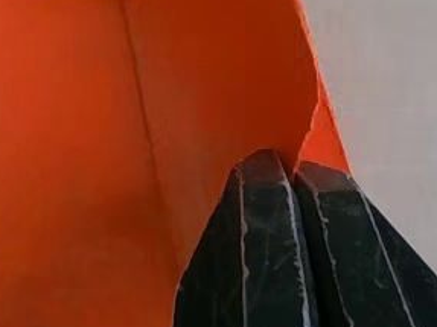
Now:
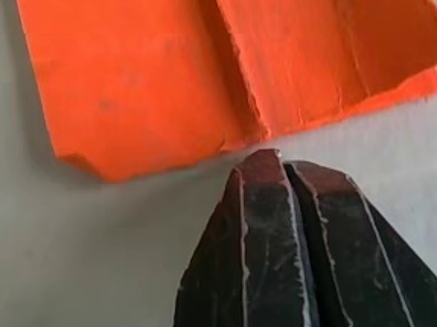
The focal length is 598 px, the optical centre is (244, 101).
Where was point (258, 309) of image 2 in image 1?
on the gripper
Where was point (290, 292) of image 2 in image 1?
on the gripper
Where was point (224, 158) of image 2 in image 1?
out of view
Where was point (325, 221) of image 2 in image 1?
on the gripper
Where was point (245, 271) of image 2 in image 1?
on the gripper
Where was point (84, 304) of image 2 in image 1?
out of view
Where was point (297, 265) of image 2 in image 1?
on the gripper
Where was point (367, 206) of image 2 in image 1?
on the gripper
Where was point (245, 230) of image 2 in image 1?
on the gripper
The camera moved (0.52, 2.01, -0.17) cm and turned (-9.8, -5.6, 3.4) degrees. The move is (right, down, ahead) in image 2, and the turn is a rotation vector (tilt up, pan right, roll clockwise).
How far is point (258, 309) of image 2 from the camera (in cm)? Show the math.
Match in image 1: it moves with the camera, so can't triangulate
Depth ≈ 6.0 cm
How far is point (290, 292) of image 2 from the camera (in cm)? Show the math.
Match in image 1: it moves with the camera, so can't triangulate
Depth ≈ 6.2 cm
